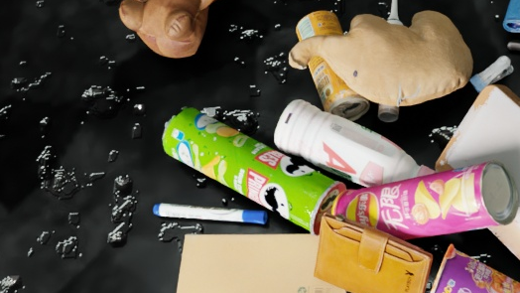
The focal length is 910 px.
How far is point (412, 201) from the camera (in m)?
0.967
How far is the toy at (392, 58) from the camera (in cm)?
111.5
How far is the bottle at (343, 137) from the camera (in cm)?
110.2
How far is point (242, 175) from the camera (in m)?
1.082
